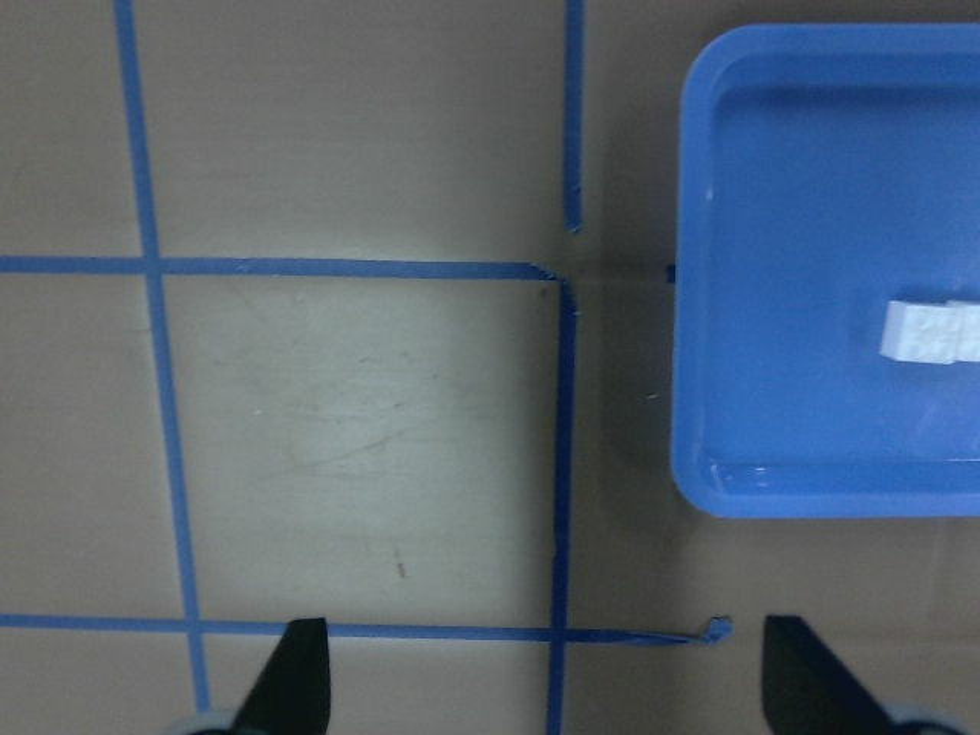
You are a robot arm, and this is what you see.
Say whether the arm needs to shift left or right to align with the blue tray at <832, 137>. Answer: right
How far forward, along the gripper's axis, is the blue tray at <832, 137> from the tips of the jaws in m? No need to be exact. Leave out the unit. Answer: 0.25
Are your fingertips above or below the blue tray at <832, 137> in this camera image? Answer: below
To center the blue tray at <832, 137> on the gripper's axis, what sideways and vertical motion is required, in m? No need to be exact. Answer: right 0.17; up 0.16
